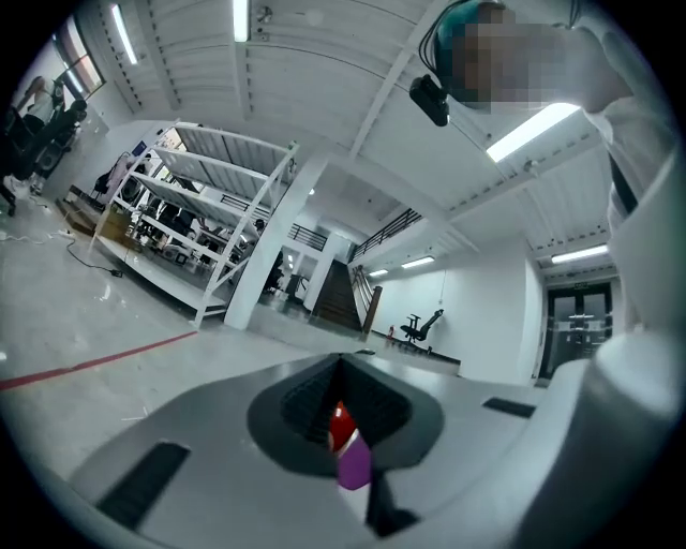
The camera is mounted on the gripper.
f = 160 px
camera depth of the staircase ... 5.0 metres
depth at point (354, 161) ... 2.2 metres
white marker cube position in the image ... not in frame
